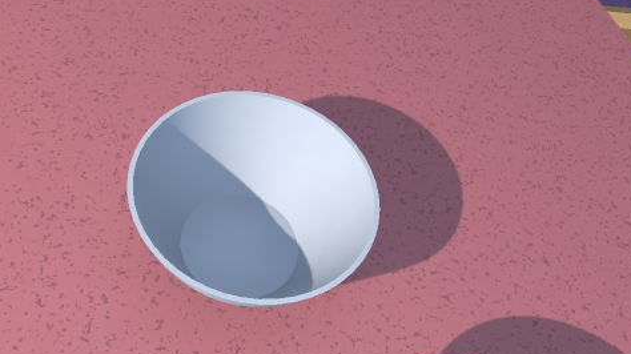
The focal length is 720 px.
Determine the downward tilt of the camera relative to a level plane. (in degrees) 52
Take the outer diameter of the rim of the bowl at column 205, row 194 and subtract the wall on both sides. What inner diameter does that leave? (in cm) 11.4
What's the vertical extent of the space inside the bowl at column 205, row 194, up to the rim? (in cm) 5.5
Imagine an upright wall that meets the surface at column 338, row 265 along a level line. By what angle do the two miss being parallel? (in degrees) 24
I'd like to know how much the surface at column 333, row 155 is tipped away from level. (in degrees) 67
